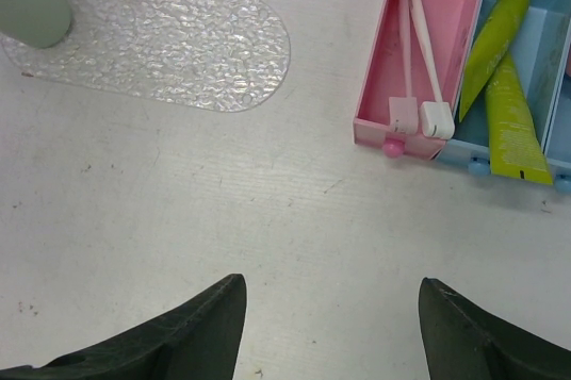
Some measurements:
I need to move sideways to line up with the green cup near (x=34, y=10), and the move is 263 millimetres left.
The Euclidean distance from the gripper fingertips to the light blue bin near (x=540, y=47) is 356 millimetres.
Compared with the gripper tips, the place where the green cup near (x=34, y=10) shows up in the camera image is higher.
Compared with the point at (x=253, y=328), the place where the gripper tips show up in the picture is higher.
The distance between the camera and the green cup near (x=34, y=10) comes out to 363 millimetres.
